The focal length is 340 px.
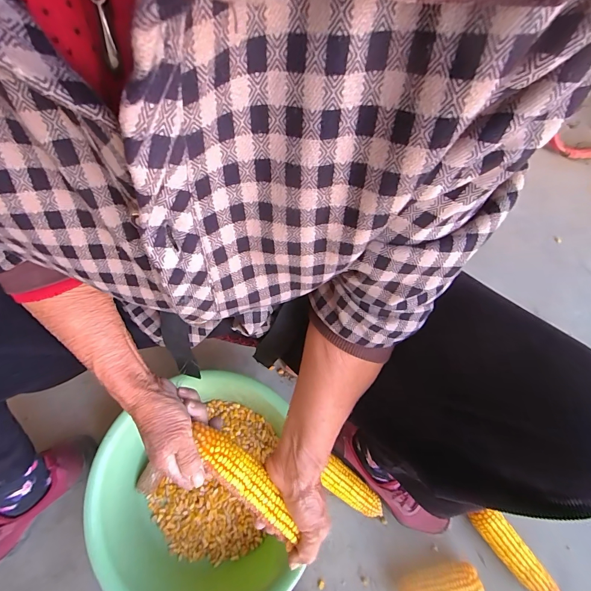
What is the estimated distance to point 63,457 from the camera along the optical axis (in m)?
0.543

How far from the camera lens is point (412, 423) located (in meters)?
0.302

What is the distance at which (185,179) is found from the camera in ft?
0.451

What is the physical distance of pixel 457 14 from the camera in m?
0.102

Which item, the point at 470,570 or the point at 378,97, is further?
the point at 470,570

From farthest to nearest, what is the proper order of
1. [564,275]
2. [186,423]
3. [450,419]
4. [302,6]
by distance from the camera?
[564,275] → [186,423] → [450,419] → [302,6]

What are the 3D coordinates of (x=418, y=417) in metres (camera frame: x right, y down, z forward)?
(0.104, 0.104, 0.299)

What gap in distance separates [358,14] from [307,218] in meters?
0.080

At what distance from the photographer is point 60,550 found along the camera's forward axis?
55.7 cm

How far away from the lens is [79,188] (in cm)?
14.9

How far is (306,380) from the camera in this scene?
0.340 m

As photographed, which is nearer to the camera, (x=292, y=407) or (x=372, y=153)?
(x=372, y=153)

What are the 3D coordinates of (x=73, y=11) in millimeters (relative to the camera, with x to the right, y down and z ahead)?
(-72, -93, 105)

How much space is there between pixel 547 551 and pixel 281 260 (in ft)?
2.621

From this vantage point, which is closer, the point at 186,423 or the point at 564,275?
the point at 186,423

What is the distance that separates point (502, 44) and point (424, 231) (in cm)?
10.2

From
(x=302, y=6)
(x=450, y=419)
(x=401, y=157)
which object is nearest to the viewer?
(x=302, y=6)

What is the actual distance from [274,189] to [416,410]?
9.21 inches

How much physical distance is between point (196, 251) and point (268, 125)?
0.230ft

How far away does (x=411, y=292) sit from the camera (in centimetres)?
23.3

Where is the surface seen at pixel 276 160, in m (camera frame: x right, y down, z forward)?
(-0.009, -0.060, 0.149)

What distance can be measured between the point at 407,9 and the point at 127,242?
0.514 ft

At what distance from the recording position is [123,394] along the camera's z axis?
330 mm
